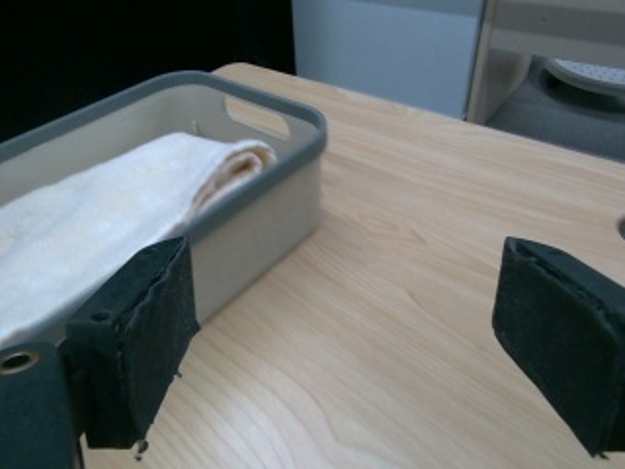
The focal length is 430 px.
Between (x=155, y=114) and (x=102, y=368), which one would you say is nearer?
(x=102, y=368)

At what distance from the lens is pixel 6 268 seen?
254 mm

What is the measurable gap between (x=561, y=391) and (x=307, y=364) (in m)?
0.192

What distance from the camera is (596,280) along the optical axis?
0.247 ft

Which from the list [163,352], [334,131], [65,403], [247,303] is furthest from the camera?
[334,131]

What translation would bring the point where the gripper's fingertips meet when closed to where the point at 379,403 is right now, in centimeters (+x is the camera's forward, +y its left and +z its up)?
(12.2, -3.0, -8.5)

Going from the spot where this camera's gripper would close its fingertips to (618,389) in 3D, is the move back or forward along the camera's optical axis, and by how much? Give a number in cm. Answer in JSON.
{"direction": "back", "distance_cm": 4.7}

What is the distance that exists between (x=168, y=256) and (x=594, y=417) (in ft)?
0.265

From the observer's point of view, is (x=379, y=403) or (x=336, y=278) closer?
(x=379, y=403)

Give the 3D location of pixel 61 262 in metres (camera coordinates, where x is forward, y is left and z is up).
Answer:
(0.252, 0.151, -0.017)

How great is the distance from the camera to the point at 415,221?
34.2cm

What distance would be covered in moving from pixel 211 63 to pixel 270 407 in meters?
1.280

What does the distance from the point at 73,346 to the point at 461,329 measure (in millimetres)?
243

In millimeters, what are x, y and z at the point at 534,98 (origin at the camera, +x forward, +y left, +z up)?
(1644, -858, 526)

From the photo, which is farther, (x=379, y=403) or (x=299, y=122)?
(x=299, y=122)

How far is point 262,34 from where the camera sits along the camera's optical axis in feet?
4.668

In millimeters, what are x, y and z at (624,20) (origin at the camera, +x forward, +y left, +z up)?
(1056, -773, 531)

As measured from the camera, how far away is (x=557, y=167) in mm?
381

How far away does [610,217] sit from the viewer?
328mm

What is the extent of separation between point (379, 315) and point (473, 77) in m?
1.292

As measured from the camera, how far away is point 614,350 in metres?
0.065

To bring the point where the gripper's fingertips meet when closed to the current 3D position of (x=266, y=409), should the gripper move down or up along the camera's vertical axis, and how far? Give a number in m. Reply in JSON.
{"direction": "down", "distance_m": 0.090}

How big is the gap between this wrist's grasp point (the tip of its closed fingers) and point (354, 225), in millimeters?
233

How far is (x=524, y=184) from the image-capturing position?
0.366m

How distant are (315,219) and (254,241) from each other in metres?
0.068

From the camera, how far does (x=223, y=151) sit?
28.2cm

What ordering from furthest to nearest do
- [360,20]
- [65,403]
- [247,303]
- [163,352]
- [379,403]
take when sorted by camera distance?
[360,20] > [247,303] > [379,403] > [163,352] > [65,403]
